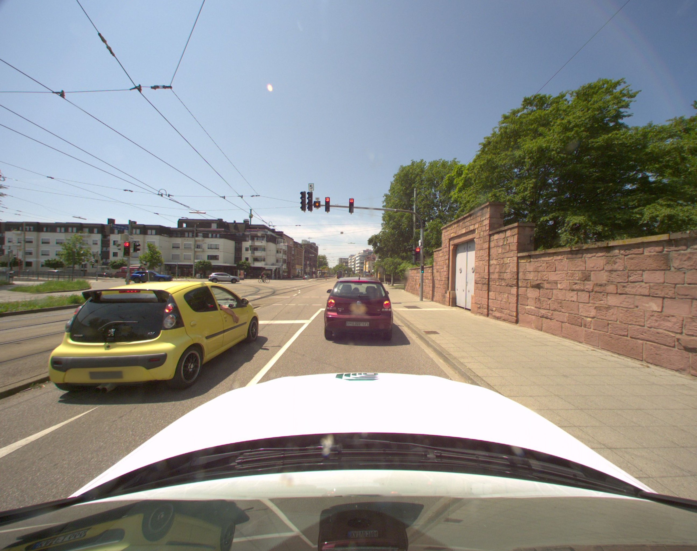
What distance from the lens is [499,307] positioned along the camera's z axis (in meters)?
8.19

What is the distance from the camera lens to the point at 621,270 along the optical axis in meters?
4.51

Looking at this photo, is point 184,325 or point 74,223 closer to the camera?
point 184,325

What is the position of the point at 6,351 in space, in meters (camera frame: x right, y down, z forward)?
(-6.65, 1.46, 5.00)

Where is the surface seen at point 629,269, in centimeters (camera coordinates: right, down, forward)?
(464, -6, 437)

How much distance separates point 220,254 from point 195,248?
20.2 feet

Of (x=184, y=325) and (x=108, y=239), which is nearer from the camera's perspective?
(x=184, y=325)

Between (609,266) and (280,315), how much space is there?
9.04 m

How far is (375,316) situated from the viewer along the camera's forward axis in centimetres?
586

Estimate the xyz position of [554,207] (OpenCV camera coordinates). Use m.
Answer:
(9.93, -3.25, 12.91)

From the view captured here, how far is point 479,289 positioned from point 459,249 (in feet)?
9.89

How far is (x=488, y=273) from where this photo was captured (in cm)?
884

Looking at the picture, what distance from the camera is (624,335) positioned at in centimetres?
442

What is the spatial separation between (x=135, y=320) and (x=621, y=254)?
7.64m

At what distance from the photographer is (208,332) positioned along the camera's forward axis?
4.10 m

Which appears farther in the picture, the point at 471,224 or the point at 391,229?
the point at 391,229

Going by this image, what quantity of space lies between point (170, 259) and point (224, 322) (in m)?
75.6

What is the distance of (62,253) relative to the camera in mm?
53281

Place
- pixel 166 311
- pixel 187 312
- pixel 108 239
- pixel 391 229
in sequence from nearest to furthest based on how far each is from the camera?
1. pixel 166 311
2. pixel 187 312
3. pixel 391 229
4. pixel 108 239

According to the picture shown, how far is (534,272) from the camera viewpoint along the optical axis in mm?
6663

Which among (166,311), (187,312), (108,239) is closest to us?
(166,311)

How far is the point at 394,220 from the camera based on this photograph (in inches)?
957

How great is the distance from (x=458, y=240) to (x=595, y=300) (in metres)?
6.95
